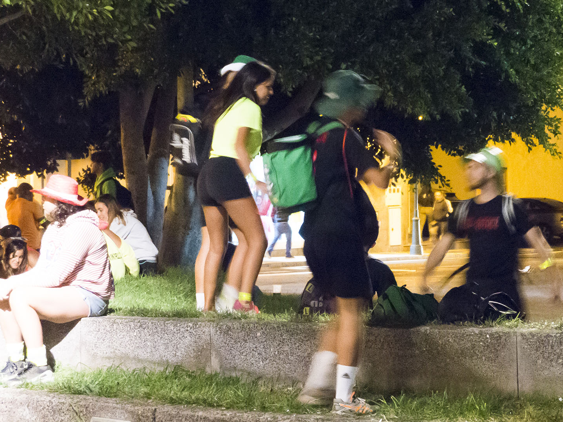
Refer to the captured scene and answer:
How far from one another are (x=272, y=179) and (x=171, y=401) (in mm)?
1909

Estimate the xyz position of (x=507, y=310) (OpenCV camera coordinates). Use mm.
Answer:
(1482, 649, 10156)

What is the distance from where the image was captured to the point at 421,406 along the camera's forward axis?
8.94 meters

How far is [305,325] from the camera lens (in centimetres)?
1002

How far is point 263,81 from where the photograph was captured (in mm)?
10808

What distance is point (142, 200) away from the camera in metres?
23.3

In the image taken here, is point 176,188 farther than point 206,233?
Yes

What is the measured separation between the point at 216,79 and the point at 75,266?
45.7 ft

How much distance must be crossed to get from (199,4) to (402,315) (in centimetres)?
1048

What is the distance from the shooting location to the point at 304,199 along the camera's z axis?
8421 mm

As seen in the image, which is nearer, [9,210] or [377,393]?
[377,393]

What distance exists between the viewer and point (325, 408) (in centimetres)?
888

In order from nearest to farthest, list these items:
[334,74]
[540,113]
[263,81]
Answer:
[334,74] → [263,81] → [540,113]

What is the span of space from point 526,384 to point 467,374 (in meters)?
0.39

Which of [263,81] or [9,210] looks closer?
[263,81]

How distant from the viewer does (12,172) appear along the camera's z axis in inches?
1141

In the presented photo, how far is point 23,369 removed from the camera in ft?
35.4

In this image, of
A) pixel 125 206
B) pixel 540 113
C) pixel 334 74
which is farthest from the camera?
pixel 540 113

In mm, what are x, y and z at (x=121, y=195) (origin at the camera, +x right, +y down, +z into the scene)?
(-2140, -201, 20757)

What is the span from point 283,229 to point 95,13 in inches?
847

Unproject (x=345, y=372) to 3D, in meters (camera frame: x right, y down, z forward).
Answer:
(0.34, 0.86, 8.30)

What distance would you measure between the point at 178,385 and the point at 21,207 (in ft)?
37.5

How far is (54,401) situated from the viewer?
9.90 meters
